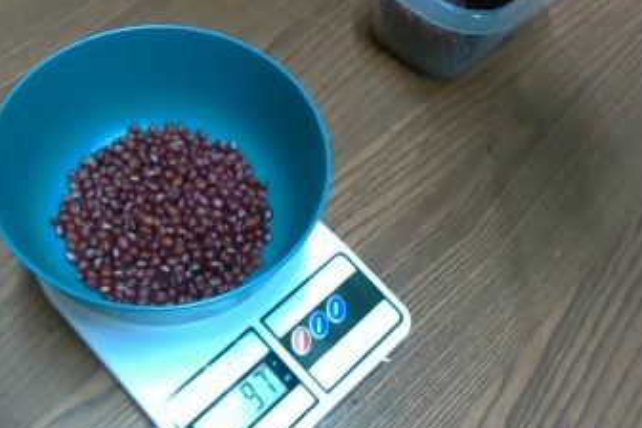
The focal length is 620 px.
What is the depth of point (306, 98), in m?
0.319
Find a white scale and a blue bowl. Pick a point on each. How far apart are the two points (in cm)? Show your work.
White scale: at (235, 377), depth ≈ 33.8 cm
Blue bowl: at (151, 73), depth ≈ 35.6 cm
Offset across the image ≈ 17.8 cm
Depth offset = 35.6 - 33.8 = 1.8 cm
Straight-line distance = √(offset across the image² + depth offset²) = √(17.8² + 1.8²) = 17.9 cm
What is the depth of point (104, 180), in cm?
35.1
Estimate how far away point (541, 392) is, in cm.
36.4
